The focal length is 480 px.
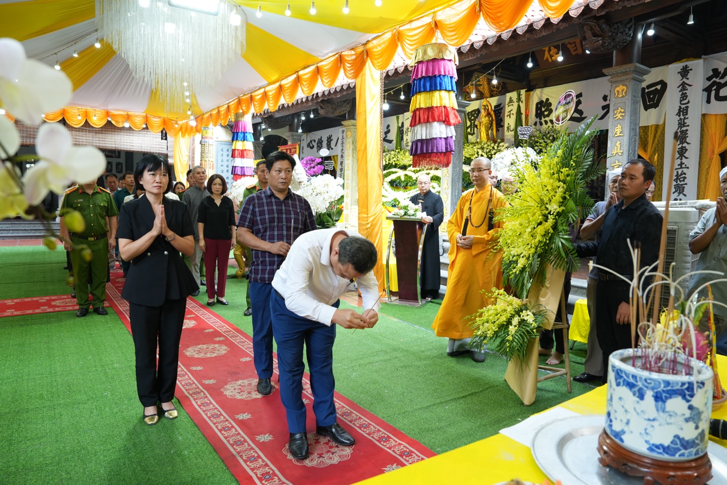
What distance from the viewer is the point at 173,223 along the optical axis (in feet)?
8.11

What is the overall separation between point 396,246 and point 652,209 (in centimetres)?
305

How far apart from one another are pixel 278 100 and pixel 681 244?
17.0ft

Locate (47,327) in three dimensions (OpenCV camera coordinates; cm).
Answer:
(-276, 74, 420)

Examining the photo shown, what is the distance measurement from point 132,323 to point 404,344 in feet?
7.03

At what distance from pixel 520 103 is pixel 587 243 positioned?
604 cm

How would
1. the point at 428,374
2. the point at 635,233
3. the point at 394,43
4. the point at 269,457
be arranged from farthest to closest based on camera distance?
the point at 394,43 > the point at 428,374 > the point at 635,233 > the point at 269,457

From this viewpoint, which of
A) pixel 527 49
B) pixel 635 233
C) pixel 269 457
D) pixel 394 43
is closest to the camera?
pixel 269 457

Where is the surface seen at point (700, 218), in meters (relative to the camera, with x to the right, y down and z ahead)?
(2.23, -0.16, 3.19)

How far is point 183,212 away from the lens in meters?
2.54

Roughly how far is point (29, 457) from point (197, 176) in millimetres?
3758

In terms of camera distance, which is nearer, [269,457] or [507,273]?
[269,457]

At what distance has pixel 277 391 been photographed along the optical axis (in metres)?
2.98

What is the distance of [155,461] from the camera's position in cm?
214

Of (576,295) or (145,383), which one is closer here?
(145,383)

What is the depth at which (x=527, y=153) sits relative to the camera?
2.90 metres

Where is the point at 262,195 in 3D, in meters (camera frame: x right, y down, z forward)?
(-0.62, -0.29, 2.96)

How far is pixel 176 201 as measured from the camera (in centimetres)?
253

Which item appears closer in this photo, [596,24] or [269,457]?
[269,457]

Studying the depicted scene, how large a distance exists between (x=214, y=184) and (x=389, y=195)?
1979 mm

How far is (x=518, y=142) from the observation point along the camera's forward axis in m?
7.84

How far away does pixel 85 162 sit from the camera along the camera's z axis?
1.37ft

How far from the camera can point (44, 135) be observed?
39cm
